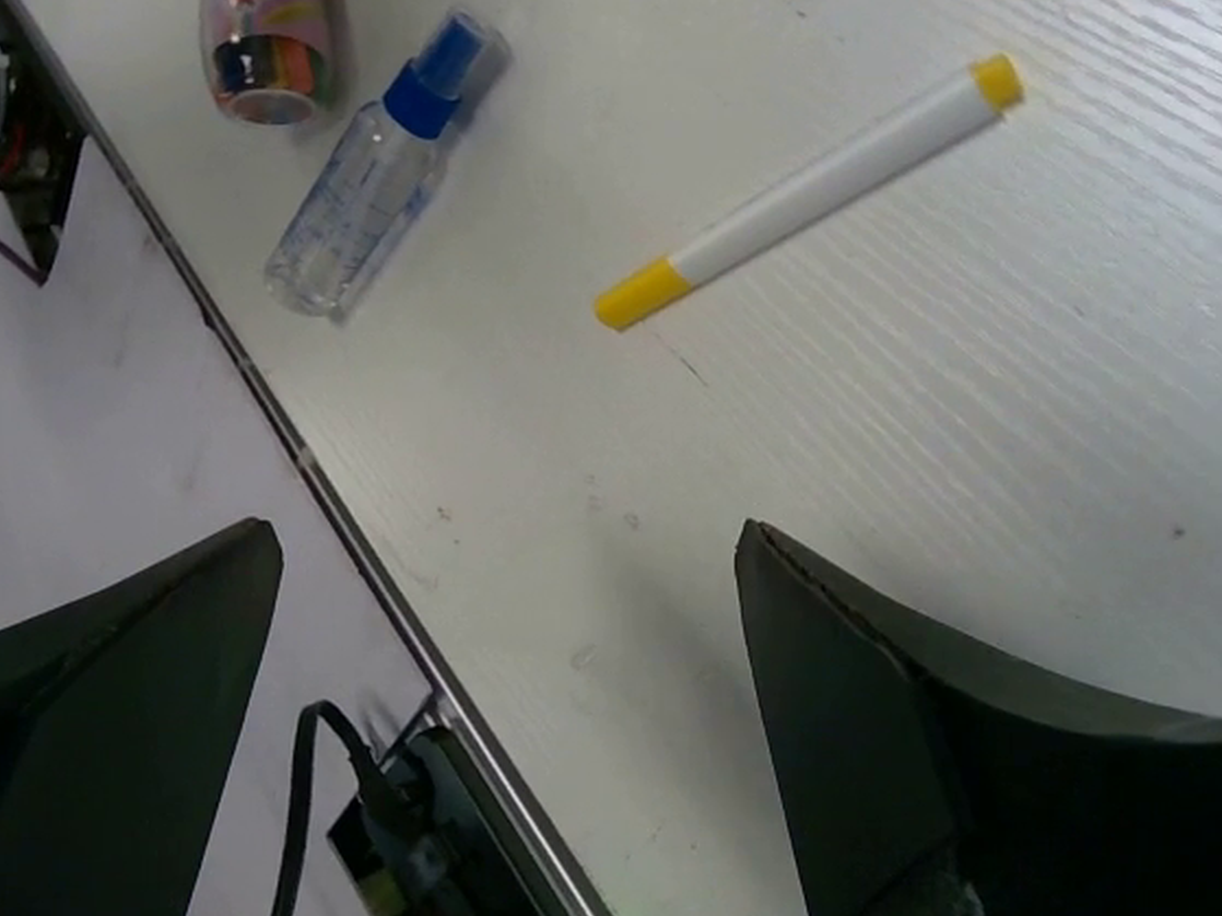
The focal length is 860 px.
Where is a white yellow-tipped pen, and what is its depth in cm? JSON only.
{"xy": [971, 101], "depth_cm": 19.5}
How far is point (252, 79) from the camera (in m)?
0.320
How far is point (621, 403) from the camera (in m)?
0.268
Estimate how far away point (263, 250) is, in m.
0.392
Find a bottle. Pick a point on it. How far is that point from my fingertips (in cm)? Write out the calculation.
Where the fingertips would meet: pixel (506, 543), depth ~ 14.9 cm
Bottle: pixel (383, 171), depth ~ 30.1 cm
Ahead = object depth - fingertip depth = 30.1 - 14.9 = 15.2 cm
Right of the fingertips ~ -5.0 cm
Down from the fingertips ~ -11.4 cm
Straight-line distance = sqrt(ahead**2 + right**2 + down**2) = sqrt(15.2**2 + (-5.0)**2 + (-11.4)**2) = 19.6 cm
